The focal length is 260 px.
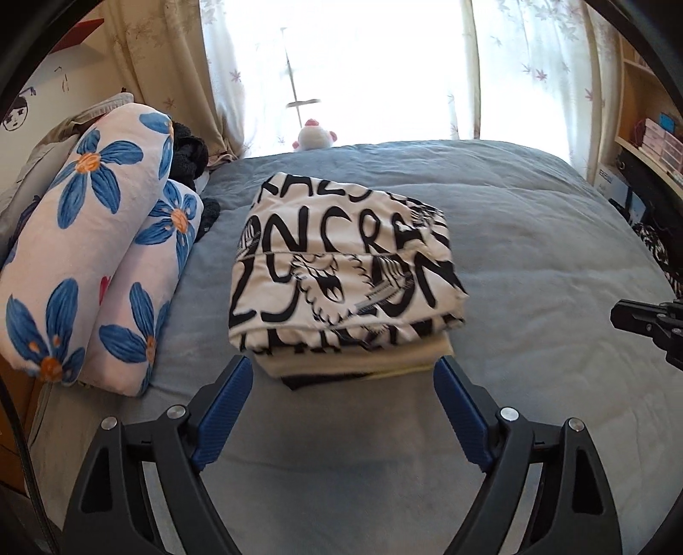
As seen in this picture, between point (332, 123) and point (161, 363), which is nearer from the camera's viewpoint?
point (161, 363)

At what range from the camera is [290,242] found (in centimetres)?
35.0

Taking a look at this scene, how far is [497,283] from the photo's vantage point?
0.47 metres

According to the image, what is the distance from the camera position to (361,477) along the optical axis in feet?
0.97

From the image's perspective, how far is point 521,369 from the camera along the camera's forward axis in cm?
35.2

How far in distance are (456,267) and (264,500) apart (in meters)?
0.54

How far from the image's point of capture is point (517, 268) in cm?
48.1

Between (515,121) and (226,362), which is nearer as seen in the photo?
(226,362)

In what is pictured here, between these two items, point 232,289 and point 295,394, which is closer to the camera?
point 232,289

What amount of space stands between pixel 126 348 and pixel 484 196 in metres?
0.95

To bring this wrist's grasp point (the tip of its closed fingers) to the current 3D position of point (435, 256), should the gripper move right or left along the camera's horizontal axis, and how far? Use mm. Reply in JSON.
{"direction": "right", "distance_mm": 133}

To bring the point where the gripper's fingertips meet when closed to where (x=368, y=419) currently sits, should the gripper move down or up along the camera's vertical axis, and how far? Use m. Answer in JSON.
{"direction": "down", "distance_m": 0.155}

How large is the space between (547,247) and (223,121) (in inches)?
50.20

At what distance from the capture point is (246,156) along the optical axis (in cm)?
108.8

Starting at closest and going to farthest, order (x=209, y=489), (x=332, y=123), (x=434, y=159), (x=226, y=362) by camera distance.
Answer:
(x=209, y=489), (x=226, y=362), (x=434, y=159), (x=332, y=123)

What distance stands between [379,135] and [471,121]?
453 millimetres

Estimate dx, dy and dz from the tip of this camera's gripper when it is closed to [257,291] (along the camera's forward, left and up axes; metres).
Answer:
(0.179, 0.101, 0.032)

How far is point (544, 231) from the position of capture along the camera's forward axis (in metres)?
0.54

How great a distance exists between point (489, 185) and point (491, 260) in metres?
0.36

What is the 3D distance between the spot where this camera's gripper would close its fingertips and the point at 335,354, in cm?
21.9

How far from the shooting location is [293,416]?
1.202ft

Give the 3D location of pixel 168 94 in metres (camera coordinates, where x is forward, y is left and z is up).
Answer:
(0.663, 0.692, 0.785)

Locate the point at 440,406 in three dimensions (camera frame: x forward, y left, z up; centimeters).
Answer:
(34.7, -15.0, -17.5)

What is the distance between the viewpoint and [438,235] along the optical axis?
374 millimetres

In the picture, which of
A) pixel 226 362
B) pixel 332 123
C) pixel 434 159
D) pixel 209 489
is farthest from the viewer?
pixel 332 123

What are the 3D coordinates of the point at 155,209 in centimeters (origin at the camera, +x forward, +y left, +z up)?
(52.0, 46.5, 20.1)

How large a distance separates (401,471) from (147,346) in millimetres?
512
